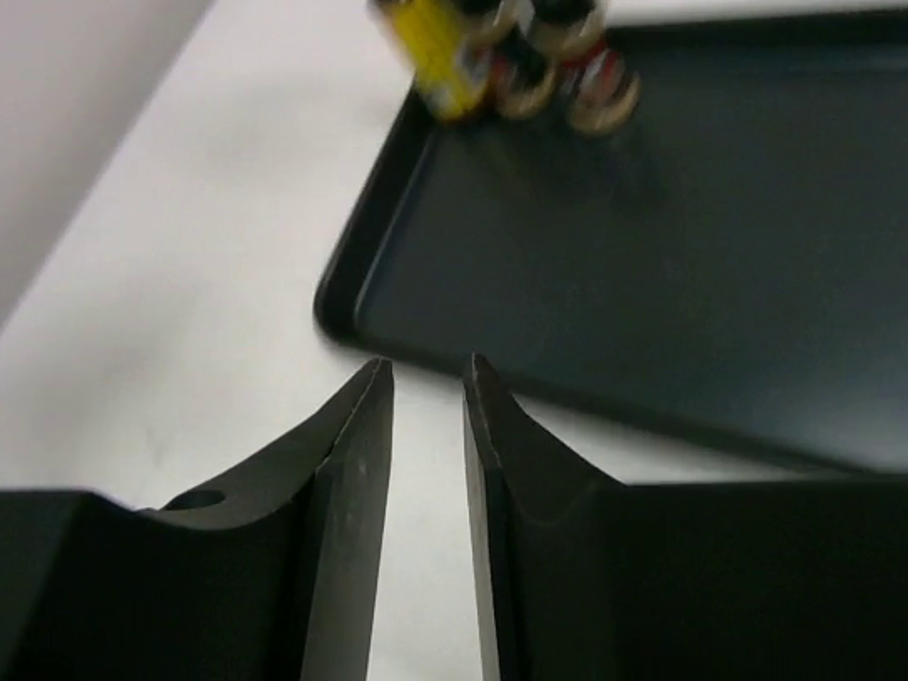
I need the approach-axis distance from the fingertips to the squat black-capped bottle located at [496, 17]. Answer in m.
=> 0.265 meters
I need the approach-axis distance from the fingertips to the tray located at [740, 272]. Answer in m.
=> 0.126 meters
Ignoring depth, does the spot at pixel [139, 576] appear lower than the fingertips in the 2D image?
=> yes
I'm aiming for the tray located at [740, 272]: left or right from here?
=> right
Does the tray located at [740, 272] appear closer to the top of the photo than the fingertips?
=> yes
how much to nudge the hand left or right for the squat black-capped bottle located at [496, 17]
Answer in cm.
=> right 3.3 centimeters
